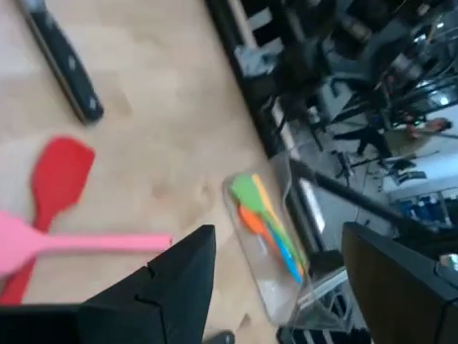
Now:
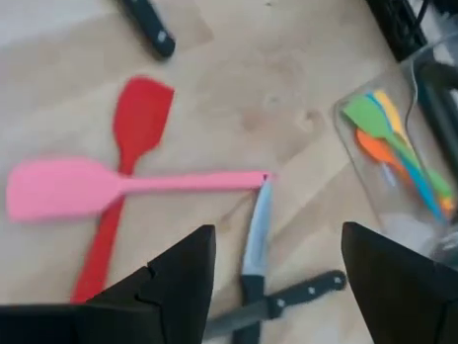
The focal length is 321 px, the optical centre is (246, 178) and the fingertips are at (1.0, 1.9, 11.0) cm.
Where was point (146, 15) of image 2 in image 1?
[80, 82]
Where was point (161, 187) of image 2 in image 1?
[78, 246]
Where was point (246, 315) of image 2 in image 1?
out of view
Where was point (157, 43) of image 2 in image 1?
[88, 108]
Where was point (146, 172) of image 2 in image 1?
[61, 231]
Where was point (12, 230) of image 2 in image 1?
out of view
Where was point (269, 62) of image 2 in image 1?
[175, 141]
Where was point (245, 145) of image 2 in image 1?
[153, 211]
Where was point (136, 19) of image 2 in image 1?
[68, 83]
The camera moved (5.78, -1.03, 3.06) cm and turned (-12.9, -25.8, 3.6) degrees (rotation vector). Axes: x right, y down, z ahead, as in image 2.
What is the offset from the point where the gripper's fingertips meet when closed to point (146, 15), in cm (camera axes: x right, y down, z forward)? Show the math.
Same point in image 1: (80, 82)
Lens distortion: small
With the camera's turn undone = (80, 82) rotated by (12.9, 25.8, -3.6) degrees = (223, 19)
Disparity in x = 223 - 146 = 77 px
Pixels from centre = 223 - 246 = -23 px
Depth = (focal length · move right - pixels from centre · move ahead) / disparity = (321 · 5.78 - (-23) · 3.06) / 77 = (1855.38 - (-70.38)) / 77 = 1925.76 / 77 = 25.0 cm
Right of the camera ≈ -7.9 cm
Down from the camera ≈ -12.8 cm
Offset = (right, down, depth) - fingertips = (-7.9, -12.8, 25.0) - (1.0, 1.9, 11.0) = (-8.9, -14.7, 14.0) cm
Between the fingers? no
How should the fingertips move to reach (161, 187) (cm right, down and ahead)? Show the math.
Same point in image 1: (78, 246)
Lens distortion: small
With the camera's turn undone = (78, 246) rotated by (12.9, 25.8, -3.6) degrees = (240, 173)
Disparity in x = 240 - 161 = 79 px
Pixels from centre = 240 - 246 = -6 px
Depth = (focal length · move right - pixels from centre · move ahead) / disparity = (321 · 5.78 - (-6) · 3.06) / 79 = (1855.38 - (-18.36)) / 79 = 1873.74 / 79 = 23.7 cm
Right of the camera = (x - centre x) · depth / focal length = (161 - 246) · 23.7 / 321 = -6.3 cm
Down from the camera = (y - centre y) · depth / focal length = (187 - 178) · 23.7 / 321 = 0.7 cm
Offset = (right, down, depth) - fingertips = (-6.3, 0.7, 23.7) - (1.0, 1.9, 11.0) = (-7.3, -1.2, 12.7) cm
Between the fingers? no
